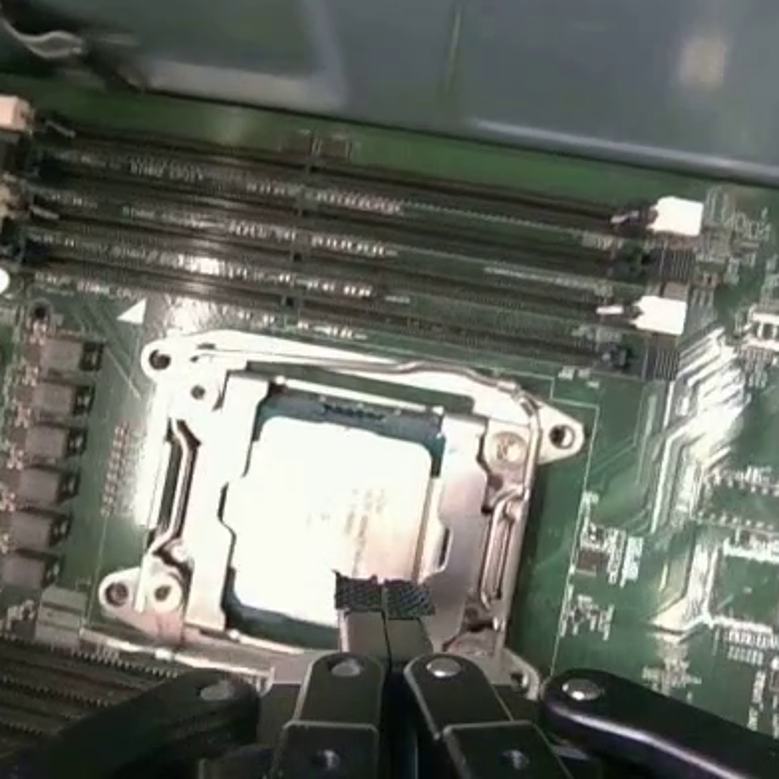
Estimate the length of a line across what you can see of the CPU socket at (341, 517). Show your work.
True size ≈ 8.3 cm
Edge pixels: (158, 488), (519, 546)
Size in pixels = sqrt((519 - 158)^2 + (546 - 488)^2) = 366 px
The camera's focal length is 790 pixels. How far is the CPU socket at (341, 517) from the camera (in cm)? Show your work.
Distance = focal length * true size / size in pixels = 790 * 8.3 / 366 = 17.9 cm
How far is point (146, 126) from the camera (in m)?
0.19
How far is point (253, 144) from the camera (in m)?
0.19
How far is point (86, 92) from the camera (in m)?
0.19
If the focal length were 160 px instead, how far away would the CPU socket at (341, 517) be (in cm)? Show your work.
Distance = focal length * true size / size in pixels = 160 * 8.3 / 366 = 3.6 cm
